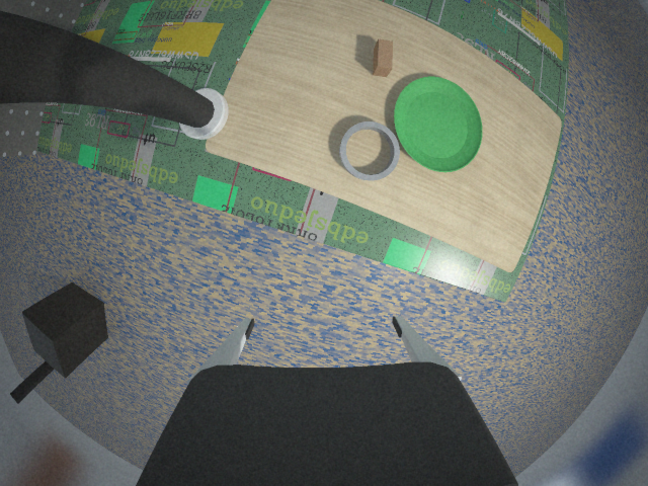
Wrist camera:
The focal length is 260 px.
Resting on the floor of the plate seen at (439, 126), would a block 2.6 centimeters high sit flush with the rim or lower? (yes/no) No.
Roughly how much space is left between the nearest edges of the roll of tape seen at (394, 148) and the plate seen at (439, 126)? About 0.5 centimeters.
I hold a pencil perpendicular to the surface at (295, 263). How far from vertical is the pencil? About 0 degrees.
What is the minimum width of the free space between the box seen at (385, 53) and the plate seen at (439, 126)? About 3.4 centimeters.
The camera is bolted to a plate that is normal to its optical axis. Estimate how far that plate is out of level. About 15 degrees.
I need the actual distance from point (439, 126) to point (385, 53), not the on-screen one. About 15.3 centimeters.
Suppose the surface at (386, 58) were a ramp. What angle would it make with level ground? About 0 degrees.
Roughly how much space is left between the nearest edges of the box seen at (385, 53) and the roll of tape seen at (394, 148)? About 8.9 centimeters.
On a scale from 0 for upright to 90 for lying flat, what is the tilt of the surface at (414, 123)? About 90 degrees.
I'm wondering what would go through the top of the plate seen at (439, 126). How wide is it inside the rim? About 16.5 centimeters.
